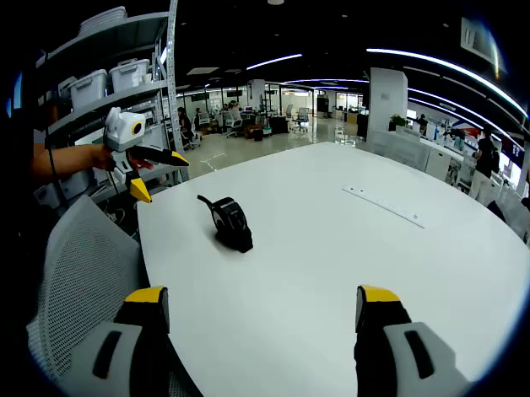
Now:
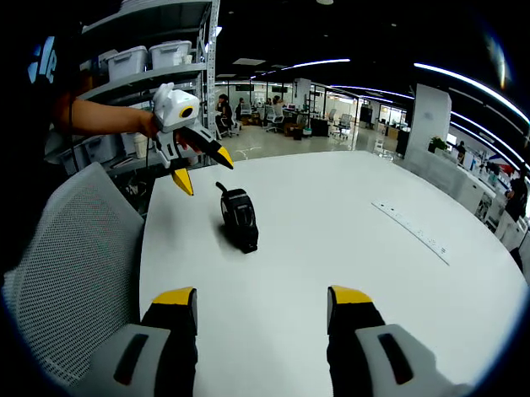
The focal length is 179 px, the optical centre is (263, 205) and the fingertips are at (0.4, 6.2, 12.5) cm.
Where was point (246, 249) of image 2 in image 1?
[244, 250]
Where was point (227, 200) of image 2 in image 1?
[219, 209]
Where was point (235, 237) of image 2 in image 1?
[230, 240]
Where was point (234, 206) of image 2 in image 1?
[227, 213]
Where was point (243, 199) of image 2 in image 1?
[233, 205]
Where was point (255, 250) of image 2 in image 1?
[251, 249]
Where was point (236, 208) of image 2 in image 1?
[230, 214]
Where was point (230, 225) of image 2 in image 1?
[225, 231]
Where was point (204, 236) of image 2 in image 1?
[201, 245]
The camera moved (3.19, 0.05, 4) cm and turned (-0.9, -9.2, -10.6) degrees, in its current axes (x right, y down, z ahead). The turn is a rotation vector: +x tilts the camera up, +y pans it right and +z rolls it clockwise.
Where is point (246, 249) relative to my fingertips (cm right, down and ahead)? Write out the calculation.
Same point in image 1: (244, 250)
Lens distortion: small
Corrected for the turn = (244, 250) rotated by (0.9, 9.2, 10.6) degrees = (265, 245)
Parallax in x = 265 - 246 = 19 px
Pixels from centre = 265 - 263 = 2 px
Depth = (focal length · move right - pixels from centre · move ahead) / parallax = (179 · 3.19 - 2 · 4) / 19 = (571.01 - 8) / 19 = 563.01 / 19 = 29.6 cm
Right of the camera ≈ -2.9 cm
Down from the camera ≈ 7.6 cm
Offset = (right, down, depth) - fingertips = (-2.9, 7.6, 29.6) - (0.4, 6.2, 12.5) = (-3.3, 1.4, 17.1) cm
Is that point where the fingertips would close? no
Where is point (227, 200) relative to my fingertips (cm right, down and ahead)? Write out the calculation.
Same point in image 1: (219, 209)
Lens distortion: small
Corrected for the turn = (219, 209) rotated by (0.9, 9.2, 10.6) degrees = (249, 201)
Parallax in x = 249 - 227 = 22 px
Pixels from centre = 249 - 263 = -14 px
Depth = (focal length · move right - pixels from centre · move ahead) / parallax = (179 · 3.19 - (-14) · 4) / 22 = (571.01 - (-56)) / 22 = 627.01 / 22 = 28.5 cm
Right of the camera ≈ -5.9 cm
Down from the camera ≈ -0.9 cm
Offset = (right, down, depth) - fingertips = (-5.9, -0.9, 28.5) - (0.4, 6.2, 12.5) = (-6.3, -7.1, 16.0) cm
Is that point where the fingertips would close? no
